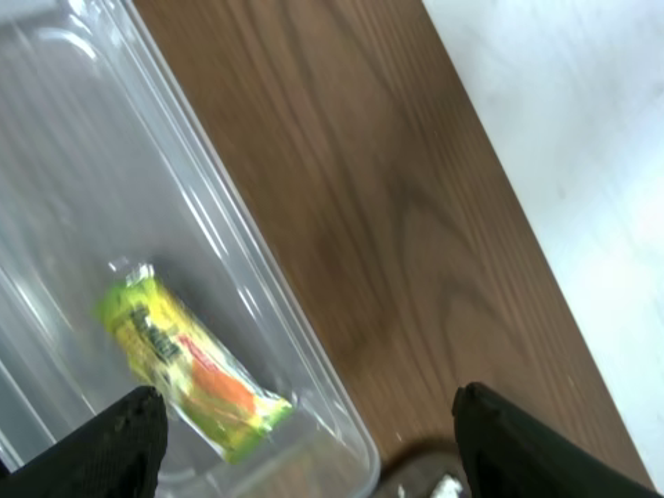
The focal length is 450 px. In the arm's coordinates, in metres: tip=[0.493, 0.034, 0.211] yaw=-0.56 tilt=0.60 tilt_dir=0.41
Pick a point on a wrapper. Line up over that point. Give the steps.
Wrapper: at (181, 361)
Going straight down, the gripper lands at: (188, 311)
Gap right in the picture: about -0.004 m
Gap up in the picture: about -0.029 m
Picture right, in the arm's axes = (cos(yaw), sin(yaw)) = (cos(-0.56), sin(-0.56)) = (0.847, -0.531)
Picture up, in the arm's axes = (-sin(yaw), cos(yaw)) = (0.531, 0.847)
Move = gap right * picture right + gap up * picture up = -0.004 * (0.847, -0.531) + (-0.029) * (0.531, 0.847) = (-0.019, -0.022) m
Goal = tip + move = (0.493, 0.034) + (-0.019, -0.022) = (0.474, 0.012) m
Length of the move = sqrt((-0.019)^2 + (-0.022)^2) = 0.029 m
Already lined up (within 0.02 m)? 0.029 >= 0.02, so no
